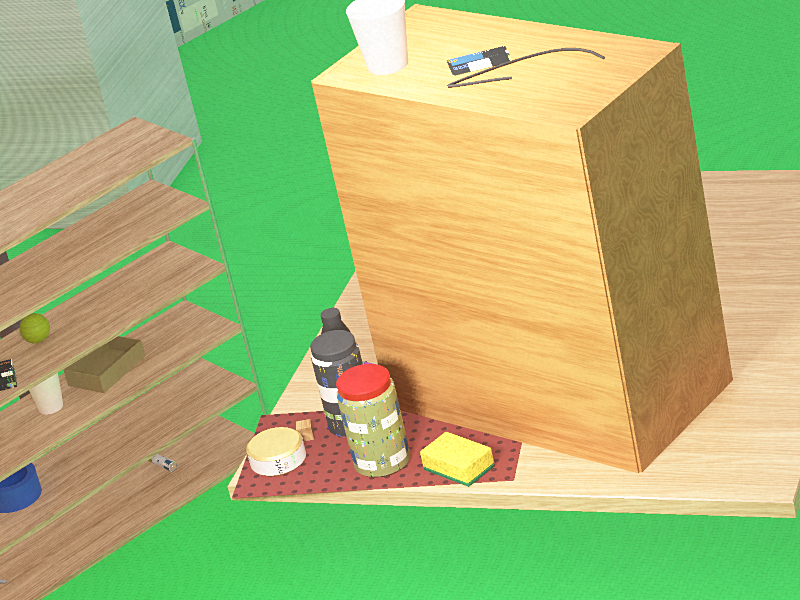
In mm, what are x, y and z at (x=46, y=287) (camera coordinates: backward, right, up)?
(-4932, -647, 23)

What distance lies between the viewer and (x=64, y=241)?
5.071 meters

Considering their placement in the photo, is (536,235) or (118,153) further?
(118,153)

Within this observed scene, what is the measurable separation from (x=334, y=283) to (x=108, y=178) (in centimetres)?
103.1

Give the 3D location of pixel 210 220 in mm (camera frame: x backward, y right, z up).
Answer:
(-6242, -439, 184)

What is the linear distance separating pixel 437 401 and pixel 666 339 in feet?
1.288

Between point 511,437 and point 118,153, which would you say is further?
point 118,153

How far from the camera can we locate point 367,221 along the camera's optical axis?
3.886m

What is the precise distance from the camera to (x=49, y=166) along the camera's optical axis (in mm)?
5038

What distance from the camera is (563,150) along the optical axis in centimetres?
356.4

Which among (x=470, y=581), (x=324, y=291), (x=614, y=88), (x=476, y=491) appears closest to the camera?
(x=614, y=88)

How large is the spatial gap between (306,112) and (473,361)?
279.5cm

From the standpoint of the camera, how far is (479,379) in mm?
3918

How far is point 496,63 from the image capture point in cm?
374.0

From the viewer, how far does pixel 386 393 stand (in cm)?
386.8

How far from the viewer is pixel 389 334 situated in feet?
13.093

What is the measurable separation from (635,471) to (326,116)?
2.187ft
